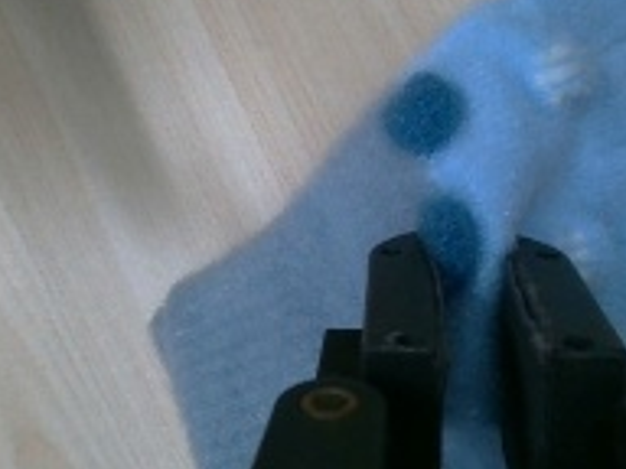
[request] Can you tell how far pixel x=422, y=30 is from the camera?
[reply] 15.4 cm
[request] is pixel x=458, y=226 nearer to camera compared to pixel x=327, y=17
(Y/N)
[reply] Y
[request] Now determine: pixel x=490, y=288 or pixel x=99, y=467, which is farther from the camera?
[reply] pixel x=99, y=467
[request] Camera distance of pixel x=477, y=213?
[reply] 8.4 cm
